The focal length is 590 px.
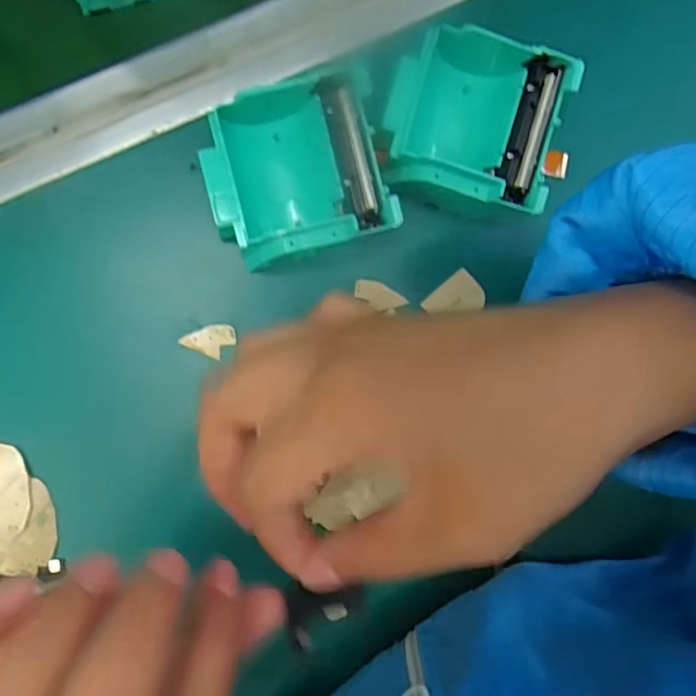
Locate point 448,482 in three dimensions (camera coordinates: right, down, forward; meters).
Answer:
(0.025, 0.034, 0.149)

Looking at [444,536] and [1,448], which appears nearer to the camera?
[444,536]

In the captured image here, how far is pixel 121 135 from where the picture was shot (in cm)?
28.7

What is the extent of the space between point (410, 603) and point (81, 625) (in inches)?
7.98

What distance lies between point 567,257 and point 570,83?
0.393ft

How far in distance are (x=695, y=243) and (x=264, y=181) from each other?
0.188 metres

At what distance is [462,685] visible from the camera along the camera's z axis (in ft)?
0.661

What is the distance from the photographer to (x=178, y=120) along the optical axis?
0.289m

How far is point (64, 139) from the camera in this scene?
0.282 m

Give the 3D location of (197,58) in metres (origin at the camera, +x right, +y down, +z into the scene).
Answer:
(-0.074, -0.142, 0.289)

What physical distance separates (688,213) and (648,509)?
0.216 m

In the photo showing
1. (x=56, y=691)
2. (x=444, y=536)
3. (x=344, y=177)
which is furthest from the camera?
(x=344, y=177)

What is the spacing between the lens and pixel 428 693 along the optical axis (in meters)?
0.202

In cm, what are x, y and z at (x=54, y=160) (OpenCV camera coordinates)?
(-14.1, -9.1, 28.4)

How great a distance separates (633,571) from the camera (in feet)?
0.968

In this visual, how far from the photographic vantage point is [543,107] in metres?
0.269

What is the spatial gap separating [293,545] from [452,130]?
21.0 cm

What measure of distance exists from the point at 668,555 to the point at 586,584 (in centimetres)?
6.6

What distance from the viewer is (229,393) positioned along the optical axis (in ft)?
0.595

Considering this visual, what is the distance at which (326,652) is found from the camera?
0.287 metres

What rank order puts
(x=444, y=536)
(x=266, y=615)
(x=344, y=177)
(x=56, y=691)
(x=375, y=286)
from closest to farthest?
(x=56, y=691)
(x=444, y=536)
(x=266, y=615)
(x=344, y=177)
(x=375, y=286)

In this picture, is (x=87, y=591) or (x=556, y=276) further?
(x=556, y=276)
